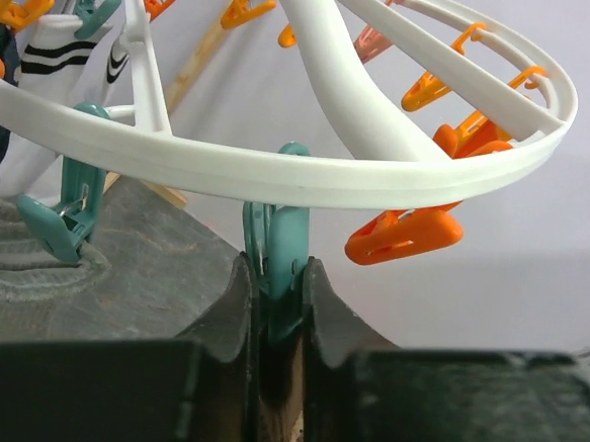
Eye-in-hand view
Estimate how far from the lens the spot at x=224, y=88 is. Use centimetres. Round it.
Looks like 64 cm.
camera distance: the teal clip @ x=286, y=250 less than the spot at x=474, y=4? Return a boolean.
true
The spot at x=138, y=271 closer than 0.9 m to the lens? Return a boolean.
true
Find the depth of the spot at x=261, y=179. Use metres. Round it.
The camera is 0.10 m from the spot at x=261, y=179.
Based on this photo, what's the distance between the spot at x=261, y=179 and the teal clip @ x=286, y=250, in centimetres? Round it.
Roughly 4 cm in a straight line.
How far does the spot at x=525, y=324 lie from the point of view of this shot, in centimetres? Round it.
Depth: 85 cm.
